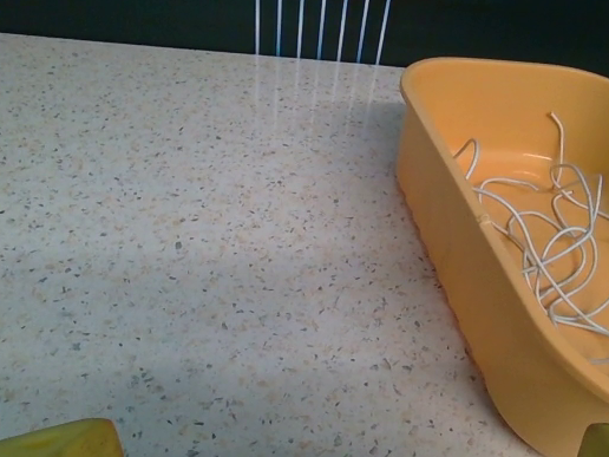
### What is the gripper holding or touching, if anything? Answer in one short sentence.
The gripper doesn't appear to be holding or touching anything.

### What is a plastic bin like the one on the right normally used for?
Holding or storing things

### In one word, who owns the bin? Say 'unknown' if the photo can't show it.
Unknown

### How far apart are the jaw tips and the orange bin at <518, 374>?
3.7 inches

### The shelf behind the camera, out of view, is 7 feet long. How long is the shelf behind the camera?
7 feet

